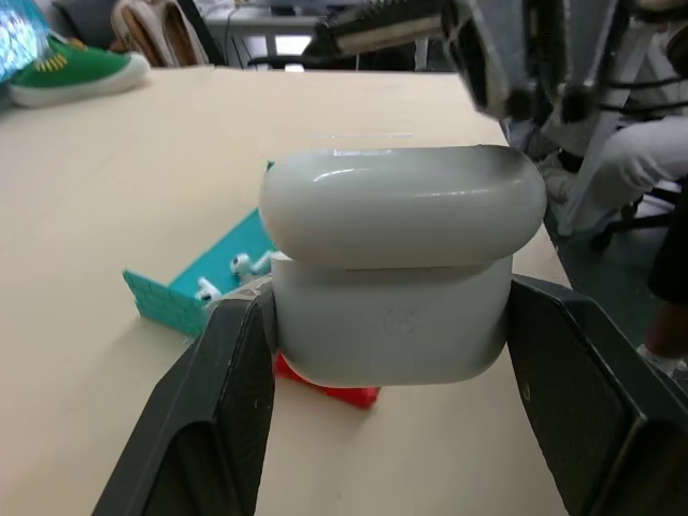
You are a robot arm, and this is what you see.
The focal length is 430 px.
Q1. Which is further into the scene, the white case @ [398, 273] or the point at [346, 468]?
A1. point at [346, 468]

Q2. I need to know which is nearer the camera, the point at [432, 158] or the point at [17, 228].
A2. point at [432, 158]

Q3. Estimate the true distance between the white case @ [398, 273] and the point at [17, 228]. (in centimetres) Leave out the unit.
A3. 37.0

